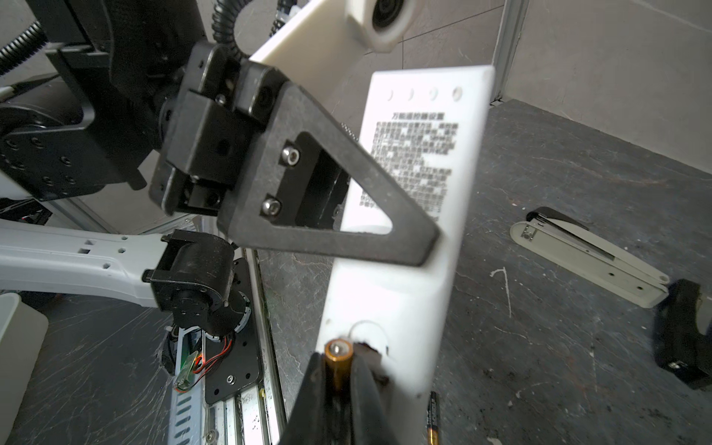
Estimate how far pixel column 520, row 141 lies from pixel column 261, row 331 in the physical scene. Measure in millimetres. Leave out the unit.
606

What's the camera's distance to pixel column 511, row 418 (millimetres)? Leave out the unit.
249

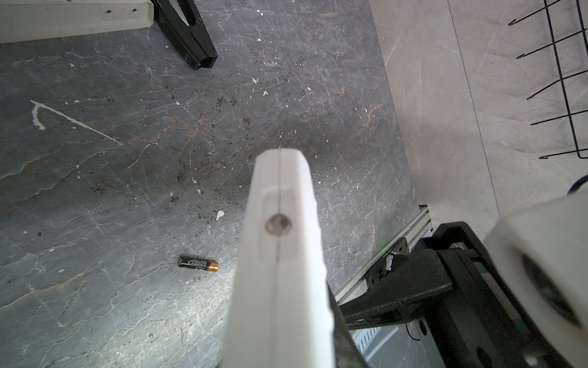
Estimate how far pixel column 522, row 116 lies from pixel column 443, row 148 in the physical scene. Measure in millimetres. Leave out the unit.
175

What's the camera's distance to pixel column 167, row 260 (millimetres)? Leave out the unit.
230

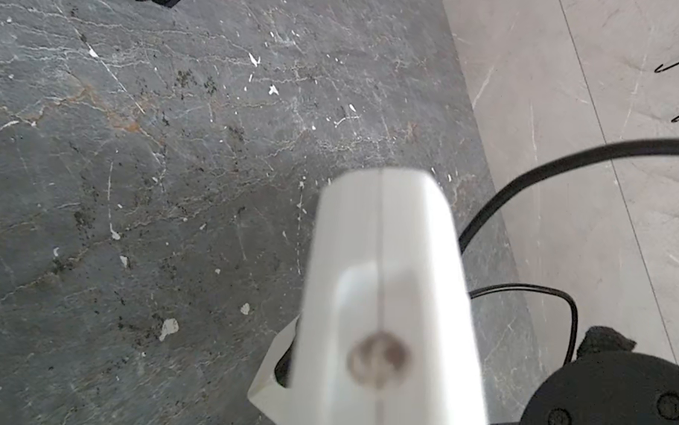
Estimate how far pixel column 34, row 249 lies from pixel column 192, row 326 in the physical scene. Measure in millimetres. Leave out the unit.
81

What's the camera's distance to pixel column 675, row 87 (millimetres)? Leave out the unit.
691

